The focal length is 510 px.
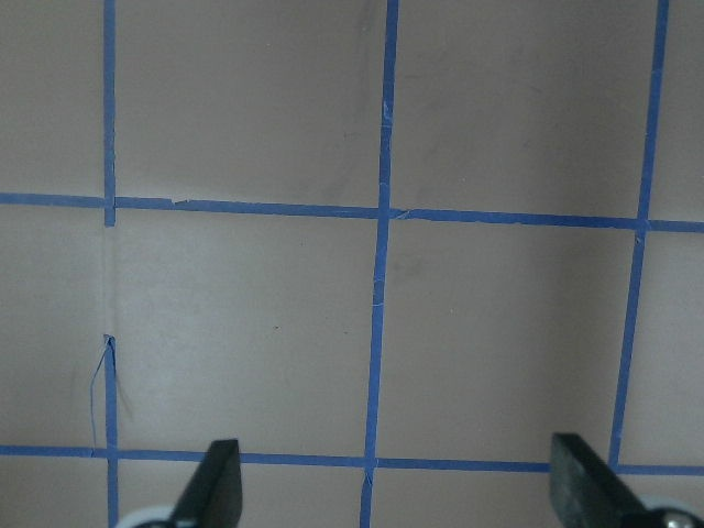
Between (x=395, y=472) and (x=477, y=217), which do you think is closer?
(x=477, y=217)

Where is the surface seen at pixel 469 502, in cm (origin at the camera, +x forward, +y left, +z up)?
(50.0, -11.2, -23.3)

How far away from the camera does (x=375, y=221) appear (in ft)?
1.520

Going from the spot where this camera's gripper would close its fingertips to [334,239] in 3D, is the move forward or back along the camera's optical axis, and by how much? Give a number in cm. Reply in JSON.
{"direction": "forward", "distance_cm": 30.5}

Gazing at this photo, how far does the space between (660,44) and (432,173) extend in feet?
0.751

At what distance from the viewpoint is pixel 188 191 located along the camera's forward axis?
18.00 inches

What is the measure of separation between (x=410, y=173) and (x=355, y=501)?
0.318m

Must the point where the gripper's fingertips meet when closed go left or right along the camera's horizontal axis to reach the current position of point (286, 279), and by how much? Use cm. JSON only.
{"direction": "left", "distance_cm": 7.4}

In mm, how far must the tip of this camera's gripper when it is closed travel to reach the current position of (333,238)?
317

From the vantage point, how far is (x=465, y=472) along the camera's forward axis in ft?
1.627

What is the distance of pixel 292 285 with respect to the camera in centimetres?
46.9

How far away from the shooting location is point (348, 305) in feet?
1.551

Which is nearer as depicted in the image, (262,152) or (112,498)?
(262,152)

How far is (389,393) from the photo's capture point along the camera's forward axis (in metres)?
0.484

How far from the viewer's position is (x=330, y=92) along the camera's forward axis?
44.8 centimetres

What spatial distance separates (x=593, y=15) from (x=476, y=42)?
0.342ft

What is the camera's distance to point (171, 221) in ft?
1.510

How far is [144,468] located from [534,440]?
0.375m

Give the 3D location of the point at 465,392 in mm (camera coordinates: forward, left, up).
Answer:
(486, -106, -122)

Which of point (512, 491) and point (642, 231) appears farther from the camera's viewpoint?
point (512, 491)

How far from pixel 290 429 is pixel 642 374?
0.340 metres

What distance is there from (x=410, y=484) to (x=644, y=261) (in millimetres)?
305

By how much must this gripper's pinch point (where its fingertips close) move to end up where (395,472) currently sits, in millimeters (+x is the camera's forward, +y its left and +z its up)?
(335, -28, -144)

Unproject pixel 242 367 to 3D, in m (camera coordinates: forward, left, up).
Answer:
(0.479, 0.104, -0.097)

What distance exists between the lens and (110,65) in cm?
44.2
